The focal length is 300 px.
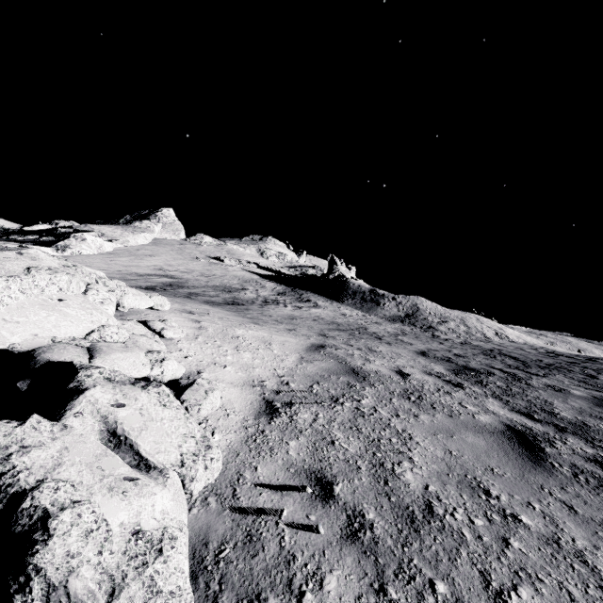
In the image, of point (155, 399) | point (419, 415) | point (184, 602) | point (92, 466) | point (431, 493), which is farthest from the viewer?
point (419, 415)

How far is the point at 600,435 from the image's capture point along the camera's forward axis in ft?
14.0

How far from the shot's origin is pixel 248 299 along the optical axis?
2209 cm

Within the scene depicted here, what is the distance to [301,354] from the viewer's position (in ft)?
20.0

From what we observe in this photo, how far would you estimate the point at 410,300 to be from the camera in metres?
29.6

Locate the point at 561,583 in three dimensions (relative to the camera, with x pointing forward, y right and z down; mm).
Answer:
(1845, 1588, 1727)

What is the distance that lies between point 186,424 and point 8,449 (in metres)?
0.97

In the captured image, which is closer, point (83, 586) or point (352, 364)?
point (83, 586)

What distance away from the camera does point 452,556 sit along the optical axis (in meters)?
1.94

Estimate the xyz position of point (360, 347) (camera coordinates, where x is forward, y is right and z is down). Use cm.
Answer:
(813, 159, 123)

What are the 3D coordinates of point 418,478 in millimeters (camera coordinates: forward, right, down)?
(2682, 1043, 1571)

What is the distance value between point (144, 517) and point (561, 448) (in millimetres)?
4530

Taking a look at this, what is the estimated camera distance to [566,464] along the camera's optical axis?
3.25 metres

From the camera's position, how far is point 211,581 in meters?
1.60

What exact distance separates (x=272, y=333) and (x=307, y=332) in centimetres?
255

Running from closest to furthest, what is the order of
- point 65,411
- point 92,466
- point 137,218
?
point 92,466, point 65,411, point 137,218

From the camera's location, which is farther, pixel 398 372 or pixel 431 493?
pixel 398 372

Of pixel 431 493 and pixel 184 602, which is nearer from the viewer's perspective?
pixel 184 602

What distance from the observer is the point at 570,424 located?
4574mm

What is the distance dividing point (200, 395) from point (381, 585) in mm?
2003

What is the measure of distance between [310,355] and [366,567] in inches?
174

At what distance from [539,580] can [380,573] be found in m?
1.01

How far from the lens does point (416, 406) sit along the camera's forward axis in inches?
168
